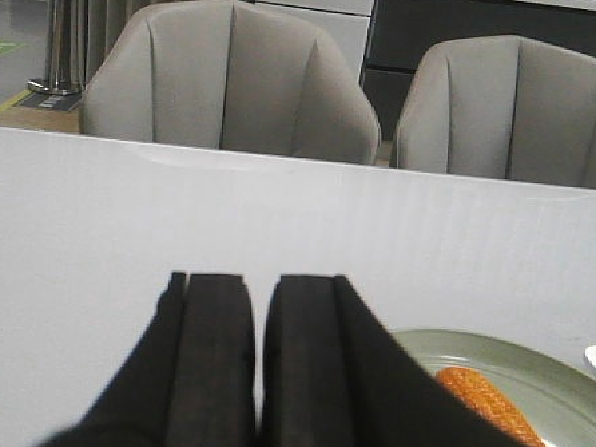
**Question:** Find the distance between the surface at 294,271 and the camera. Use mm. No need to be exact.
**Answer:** Roughly 583 millimeters.

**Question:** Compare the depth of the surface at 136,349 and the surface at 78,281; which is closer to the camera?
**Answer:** The surface at 136,349.

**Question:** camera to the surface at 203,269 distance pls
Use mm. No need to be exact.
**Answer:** Roughly 561 millimeters.

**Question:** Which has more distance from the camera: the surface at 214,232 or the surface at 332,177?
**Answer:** The surface at 332,177.

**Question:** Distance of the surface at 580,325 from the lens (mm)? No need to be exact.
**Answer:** Roughly 571 millimeters.

